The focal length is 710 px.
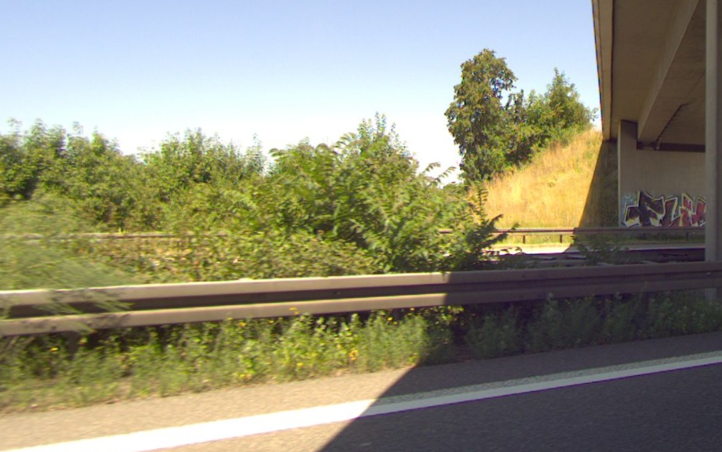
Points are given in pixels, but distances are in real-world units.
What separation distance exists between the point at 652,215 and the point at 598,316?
106 ft

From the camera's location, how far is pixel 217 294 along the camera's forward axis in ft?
19.5

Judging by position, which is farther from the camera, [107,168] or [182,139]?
[182,139]

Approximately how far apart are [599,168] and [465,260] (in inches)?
1480

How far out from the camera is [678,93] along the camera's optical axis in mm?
22053

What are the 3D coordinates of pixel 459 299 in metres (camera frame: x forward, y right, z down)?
(7.24, 1.03, 0.73)

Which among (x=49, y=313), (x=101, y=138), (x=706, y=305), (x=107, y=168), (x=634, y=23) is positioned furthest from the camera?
(x=101, y=138)

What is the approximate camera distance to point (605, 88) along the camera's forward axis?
90.1ft

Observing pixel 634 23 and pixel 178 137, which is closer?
pixel 634 23

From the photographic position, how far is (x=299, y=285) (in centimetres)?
613

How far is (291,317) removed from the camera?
21.3 ft

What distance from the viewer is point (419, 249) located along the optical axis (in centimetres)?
651

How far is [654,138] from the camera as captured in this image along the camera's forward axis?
3659 centimetres

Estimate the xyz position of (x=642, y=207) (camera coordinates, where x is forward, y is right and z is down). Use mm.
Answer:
(36209, 15139, -885)

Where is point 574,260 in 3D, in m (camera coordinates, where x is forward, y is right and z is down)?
(8.52, 2.66, 0.42)

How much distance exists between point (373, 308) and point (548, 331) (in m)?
1.73

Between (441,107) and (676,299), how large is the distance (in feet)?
149

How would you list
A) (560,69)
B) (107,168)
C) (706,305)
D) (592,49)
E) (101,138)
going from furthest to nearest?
(560,69) → (101,138) → (107,168) → (592,49) → (706,305)

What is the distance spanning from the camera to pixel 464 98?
52762 millimetres

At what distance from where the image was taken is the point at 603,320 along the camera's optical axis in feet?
23.1

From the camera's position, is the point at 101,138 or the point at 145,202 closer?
the point at 145,202

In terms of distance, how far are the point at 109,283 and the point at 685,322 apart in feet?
18.1

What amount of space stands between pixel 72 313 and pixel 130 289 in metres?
0.40
